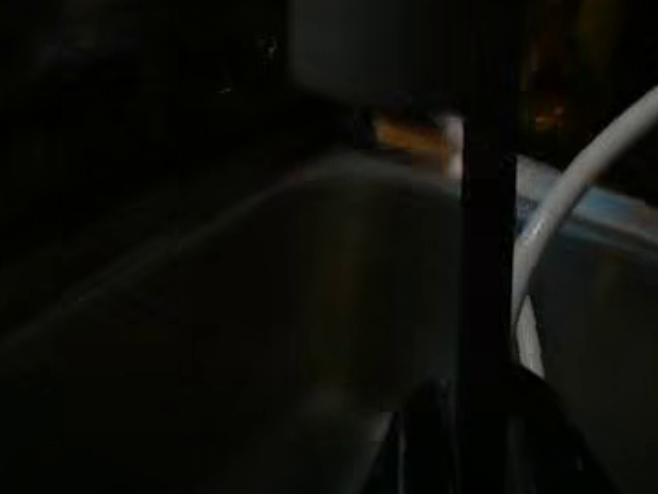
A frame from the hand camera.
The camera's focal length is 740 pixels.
How much is the distance from the point at (425,254) to the point at (95,35)? Use centimeters. Digits only. Answer: 24
quick check: the point at (75,367) or the point at (409,208) closer to cam? Answer: point at (75,367)
Taking depth into account, what's the distance between the point at (325,166) and the point at (347,296)? Use centimeters. Digits only. Answer: 8
If I'm looking through this camera, how far away is the point at (414,97)? Use centimeters. Digits only. Answer: 42
For this image, determine the depth of the point at (425,254). Use centimeters. Digits only. Answer: 42
